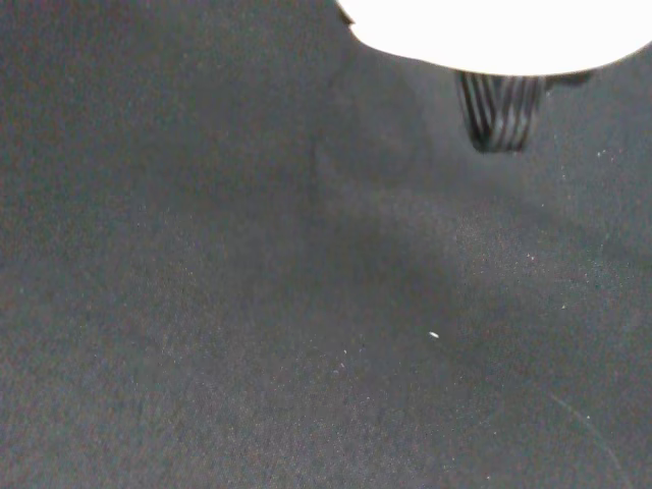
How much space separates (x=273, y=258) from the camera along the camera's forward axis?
0.22 meters

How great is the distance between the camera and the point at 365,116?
0.742 ft

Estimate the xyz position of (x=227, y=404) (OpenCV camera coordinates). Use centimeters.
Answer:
(-3.5, 5.6, 21.9)

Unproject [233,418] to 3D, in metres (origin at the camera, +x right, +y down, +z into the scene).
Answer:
(-0.033, 0.061, 0.219)

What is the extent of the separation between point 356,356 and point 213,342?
2.01 inches

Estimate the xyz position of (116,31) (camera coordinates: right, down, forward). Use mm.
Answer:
(-73, -74, 216)

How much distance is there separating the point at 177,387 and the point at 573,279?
0.490 ft

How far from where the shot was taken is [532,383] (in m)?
0.23

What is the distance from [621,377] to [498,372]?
0.05 m

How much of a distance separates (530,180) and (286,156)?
0.299 feet

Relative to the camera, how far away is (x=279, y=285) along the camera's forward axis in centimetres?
22.2

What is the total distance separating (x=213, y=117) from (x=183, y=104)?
11 millimetres

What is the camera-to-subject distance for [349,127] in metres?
0.23

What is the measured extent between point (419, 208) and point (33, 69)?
5.58 inches

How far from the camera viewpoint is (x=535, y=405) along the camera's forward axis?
23.2cm

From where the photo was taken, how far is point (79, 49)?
215 mm

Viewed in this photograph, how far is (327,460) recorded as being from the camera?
22.2 cm

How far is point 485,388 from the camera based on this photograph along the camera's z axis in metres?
0.23
